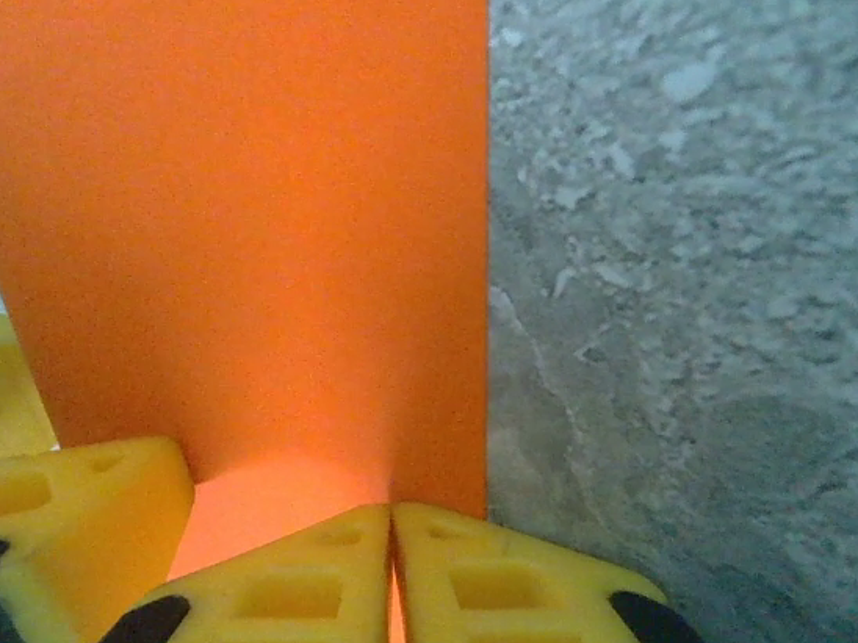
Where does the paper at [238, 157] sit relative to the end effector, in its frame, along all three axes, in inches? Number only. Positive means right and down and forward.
[-0.8, -2.2, 0.3]

